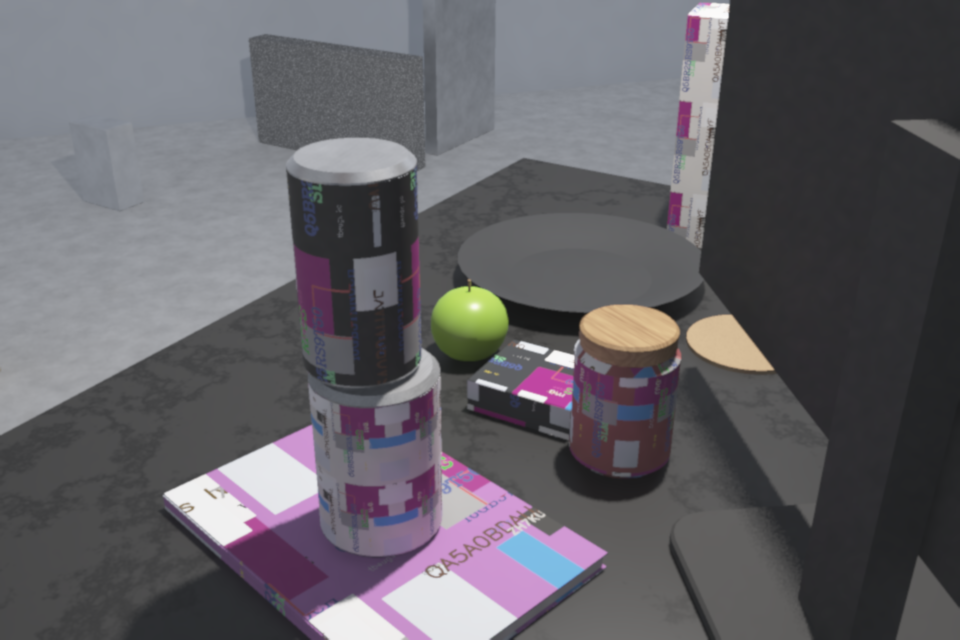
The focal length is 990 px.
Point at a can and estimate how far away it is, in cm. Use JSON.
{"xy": [379, 462], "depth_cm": 54.2}
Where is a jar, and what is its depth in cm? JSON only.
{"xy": [624, 390], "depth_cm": 62.9}
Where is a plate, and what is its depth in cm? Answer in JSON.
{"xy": [581, 261], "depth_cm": 98.1}
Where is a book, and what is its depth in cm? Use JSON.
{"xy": [398, 597], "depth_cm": 54.8}
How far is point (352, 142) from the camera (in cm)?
52.1
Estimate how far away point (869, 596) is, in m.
0.48
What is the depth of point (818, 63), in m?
0.55
